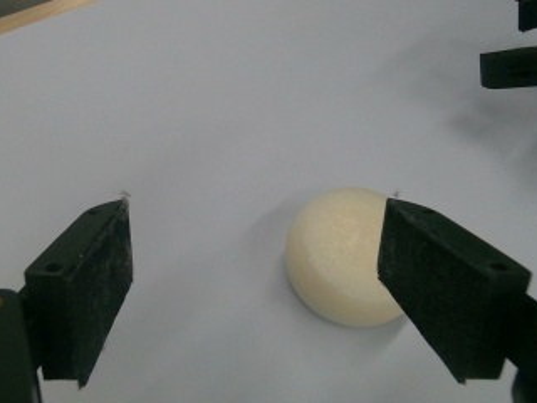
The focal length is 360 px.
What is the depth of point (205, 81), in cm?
28.8
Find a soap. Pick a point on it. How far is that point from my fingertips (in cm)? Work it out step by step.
Where the fingertips would meet: at (251, 222), depth ≈ 11.2 cm
Soap: at (333, 242), depth ≈ 16.2 cm
Forward = object depth - fingertip depth = 16.2 - 11.2 = 5.0 cm
Right of the fingertips ≈ 4.1 cm
Down from the fingertips ≈ 1.2 cm
Straight-line distance = sqrt(forward^2 + right^2 + down^2) = sqrt(5.0^2 + 4.1^2 + 1.2^2) = 6.6 cm
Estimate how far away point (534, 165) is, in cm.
23.6
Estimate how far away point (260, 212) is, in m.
0.21
